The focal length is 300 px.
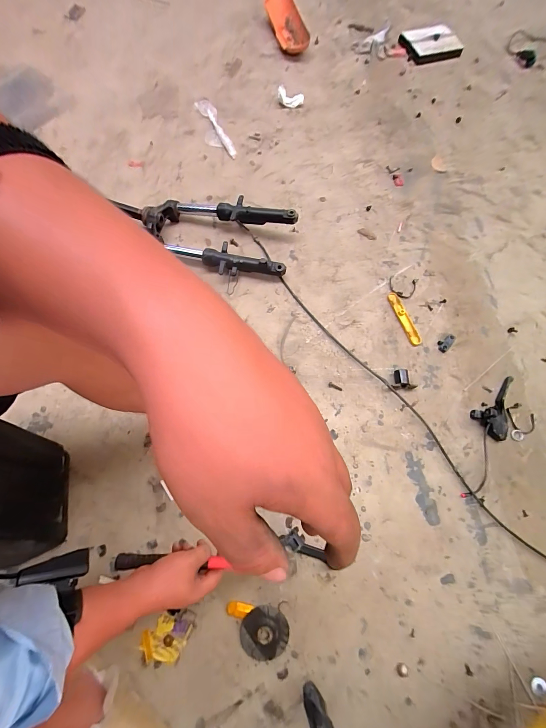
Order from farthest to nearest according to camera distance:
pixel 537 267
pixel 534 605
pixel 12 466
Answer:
pixel 537 267, pixel 534 605, pixel 12 466

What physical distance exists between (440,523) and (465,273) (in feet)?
2.098

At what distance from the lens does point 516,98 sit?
107.1 cm

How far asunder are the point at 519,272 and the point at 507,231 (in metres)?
0.138

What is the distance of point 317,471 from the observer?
0.421 feet

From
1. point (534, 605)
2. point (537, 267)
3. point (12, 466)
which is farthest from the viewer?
point (537, 267)

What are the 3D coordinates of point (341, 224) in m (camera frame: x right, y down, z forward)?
(0.201, -0.407, 0.865)

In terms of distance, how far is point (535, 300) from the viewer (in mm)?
798

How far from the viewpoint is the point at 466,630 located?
0.560 m

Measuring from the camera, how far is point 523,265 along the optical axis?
0.844 metres

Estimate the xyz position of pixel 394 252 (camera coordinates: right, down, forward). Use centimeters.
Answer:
(34.4, -31.6, 83.7)

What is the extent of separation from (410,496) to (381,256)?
2.018ft

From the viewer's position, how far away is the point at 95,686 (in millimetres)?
508

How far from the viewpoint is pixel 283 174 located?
91.7 centimetres

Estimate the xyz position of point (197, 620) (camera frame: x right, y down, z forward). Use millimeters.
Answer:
(-145, 497, 573)

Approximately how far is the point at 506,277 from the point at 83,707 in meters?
1.284

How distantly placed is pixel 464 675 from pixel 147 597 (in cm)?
59.9

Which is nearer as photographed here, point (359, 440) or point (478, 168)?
point (359, 440)

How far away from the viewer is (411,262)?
2.704 feet

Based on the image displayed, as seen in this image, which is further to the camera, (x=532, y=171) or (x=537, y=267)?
(x=532, y=171)

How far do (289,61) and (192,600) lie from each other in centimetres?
150.9

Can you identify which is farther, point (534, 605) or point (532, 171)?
point (532, 171)

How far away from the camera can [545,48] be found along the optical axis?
1139mm
